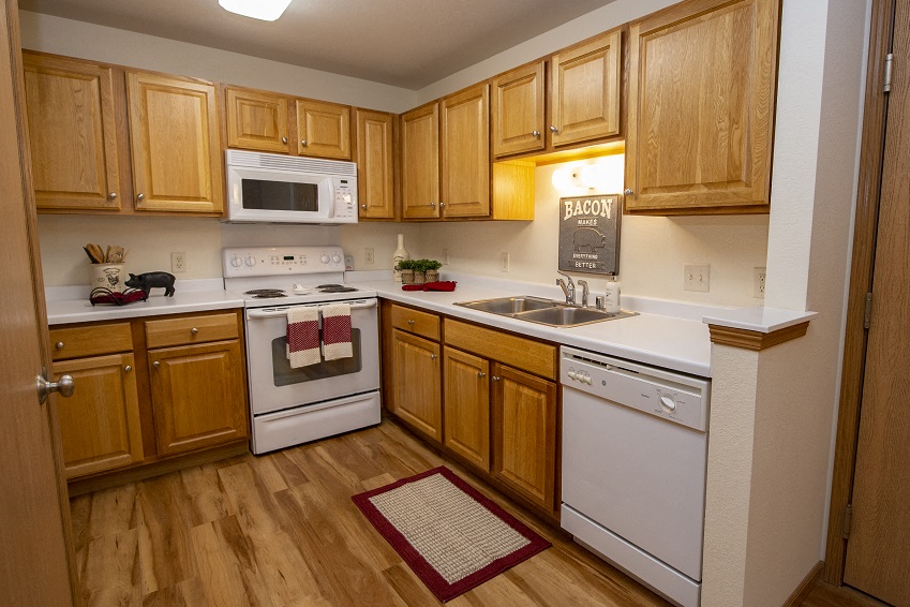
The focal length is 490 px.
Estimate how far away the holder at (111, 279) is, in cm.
268.4
